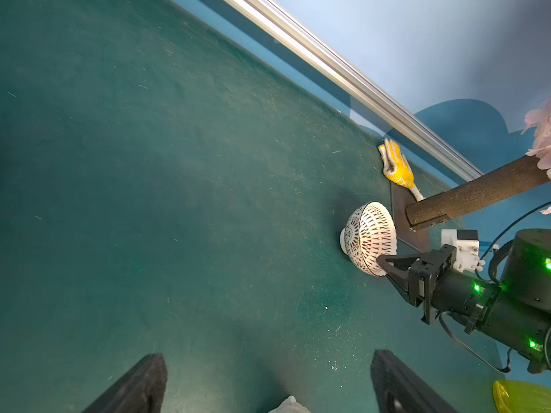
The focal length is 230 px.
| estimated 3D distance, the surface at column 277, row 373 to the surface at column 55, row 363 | 21.8 cm |
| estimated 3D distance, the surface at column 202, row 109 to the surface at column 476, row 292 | 41.7 cm |
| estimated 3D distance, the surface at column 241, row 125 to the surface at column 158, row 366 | 33.8 cm |
